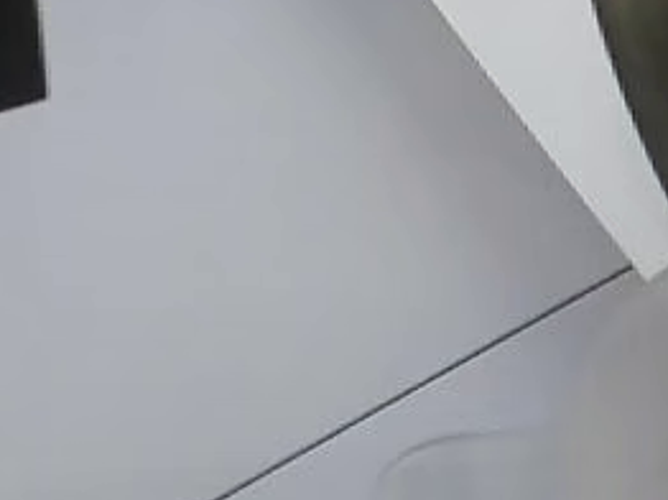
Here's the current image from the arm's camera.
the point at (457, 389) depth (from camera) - 46.5 cm
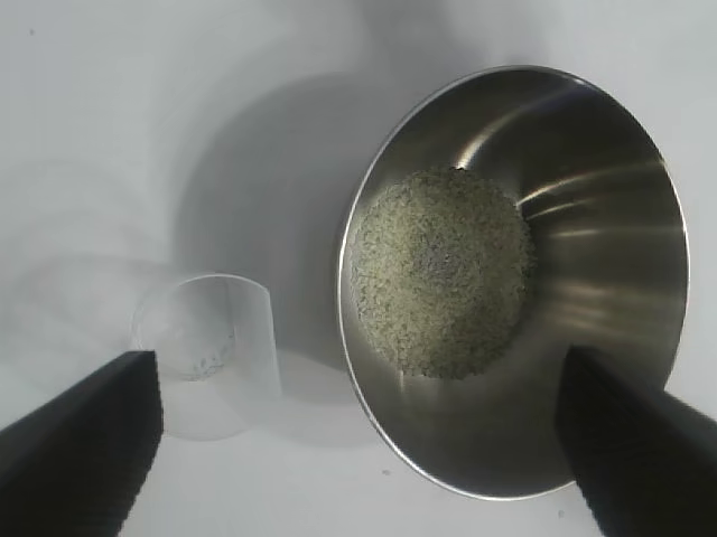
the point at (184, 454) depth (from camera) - 31.6 cm
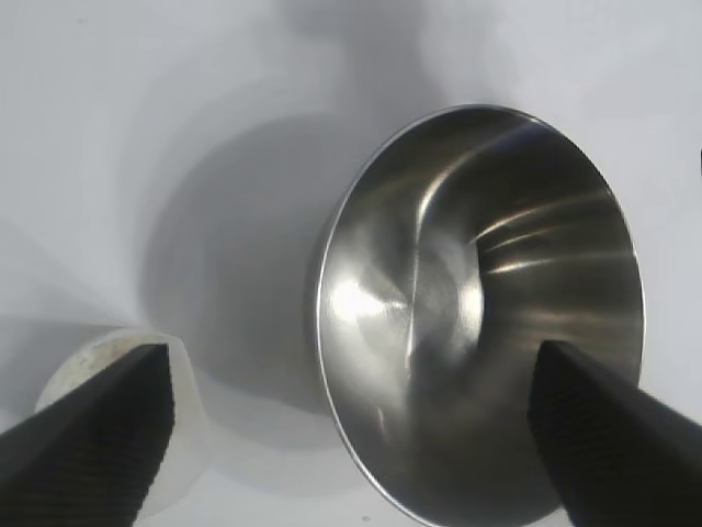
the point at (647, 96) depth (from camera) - 46.1 cm
